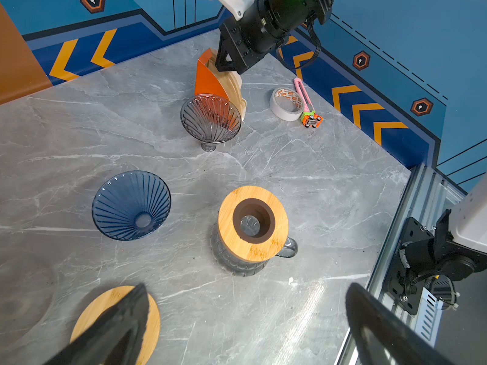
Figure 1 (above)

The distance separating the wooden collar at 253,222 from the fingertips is 207 millimetres.
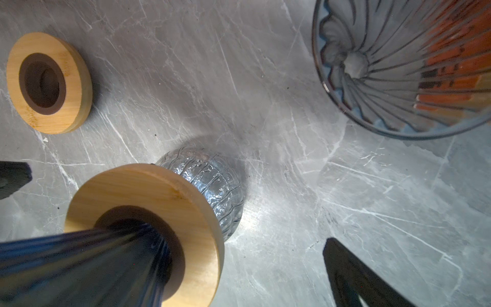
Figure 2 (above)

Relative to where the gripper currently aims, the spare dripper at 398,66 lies 148 millimetres to the right and 79 millimetres up.
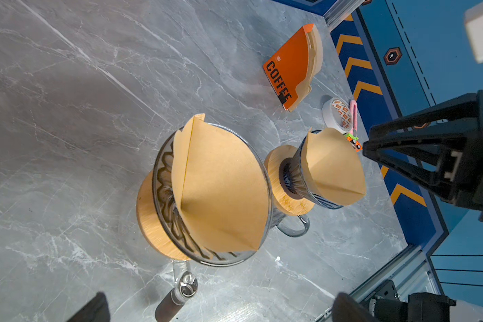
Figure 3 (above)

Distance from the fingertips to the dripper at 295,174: 222 millimetres.
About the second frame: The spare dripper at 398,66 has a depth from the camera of 158 millimetres.
